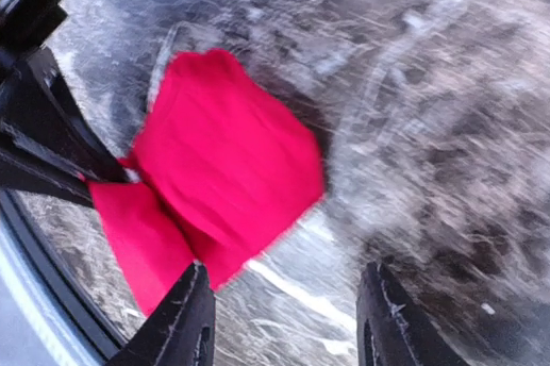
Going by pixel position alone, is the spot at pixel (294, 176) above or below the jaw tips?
Above.
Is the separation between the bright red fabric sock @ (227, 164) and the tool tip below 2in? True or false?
False.
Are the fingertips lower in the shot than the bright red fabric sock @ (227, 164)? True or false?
True.
